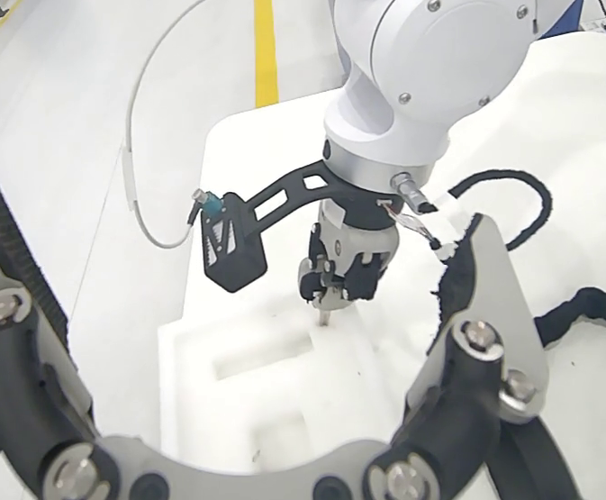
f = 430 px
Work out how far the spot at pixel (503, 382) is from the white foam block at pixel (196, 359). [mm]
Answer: 389
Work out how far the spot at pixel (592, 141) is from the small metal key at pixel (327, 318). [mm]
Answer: 365
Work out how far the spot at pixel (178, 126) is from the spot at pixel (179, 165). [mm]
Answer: 245
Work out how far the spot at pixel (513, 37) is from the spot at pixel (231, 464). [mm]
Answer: 368
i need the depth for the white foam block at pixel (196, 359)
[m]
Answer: 0.438
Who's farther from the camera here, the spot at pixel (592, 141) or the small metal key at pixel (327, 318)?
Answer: spot at pixel (592, 141)
